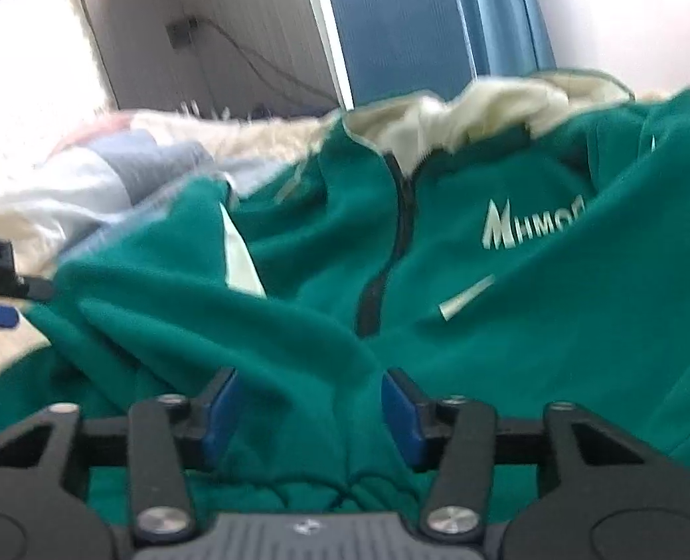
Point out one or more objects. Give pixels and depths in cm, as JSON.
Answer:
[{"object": "cream-lined hood", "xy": [489, 109], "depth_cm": 37.9}, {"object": "green zip hoodie", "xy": [568, 314], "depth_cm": 23.8}]

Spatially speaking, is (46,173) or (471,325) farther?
(46,173)

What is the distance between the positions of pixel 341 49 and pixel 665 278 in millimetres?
1307

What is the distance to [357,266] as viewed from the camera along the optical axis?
37.3 cm

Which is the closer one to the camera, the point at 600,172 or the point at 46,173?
the point at 600,172

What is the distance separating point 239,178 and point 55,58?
71.3 cm

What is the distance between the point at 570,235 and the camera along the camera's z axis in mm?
249

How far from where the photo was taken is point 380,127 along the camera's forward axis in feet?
1.478

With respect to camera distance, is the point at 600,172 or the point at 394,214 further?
the point at 394,214

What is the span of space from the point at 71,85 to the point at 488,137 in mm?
1080

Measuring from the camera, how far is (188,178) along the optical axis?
723mm

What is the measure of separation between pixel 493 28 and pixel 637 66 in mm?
730

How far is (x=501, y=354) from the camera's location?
9.50 inches

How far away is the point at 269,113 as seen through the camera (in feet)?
4.612

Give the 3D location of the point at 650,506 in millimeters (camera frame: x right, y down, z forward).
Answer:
(44, 32, 55)

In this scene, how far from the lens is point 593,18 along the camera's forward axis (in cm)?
180.5

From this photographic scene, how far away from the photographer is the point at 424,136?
0.413 m

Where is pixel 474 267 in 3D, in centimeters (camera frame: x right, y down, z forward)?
(8.8, -0.9, 32.8)
